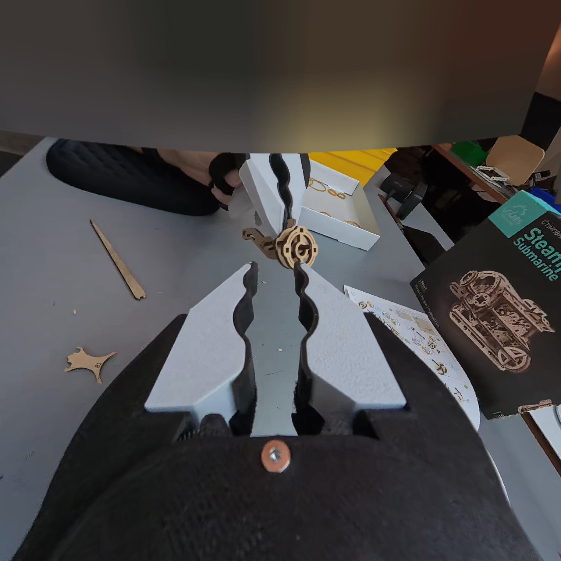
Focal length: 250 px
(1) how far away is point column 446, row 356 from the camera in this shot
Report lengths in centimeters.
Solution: 29.3 cm
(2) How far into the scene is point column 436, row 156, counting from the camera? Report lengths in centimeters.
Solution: 210.0 cm
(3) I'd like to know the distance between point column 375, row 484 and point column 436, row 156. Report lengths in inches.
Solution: 105.0 in
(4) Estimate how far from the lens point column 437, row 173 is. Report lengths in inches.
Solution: 84.5 in
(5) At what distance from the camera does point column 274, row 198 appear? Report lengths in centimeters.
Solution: 18.0 cm
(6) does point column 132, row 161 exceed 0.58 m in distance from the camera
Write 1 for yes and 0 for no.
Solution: 0
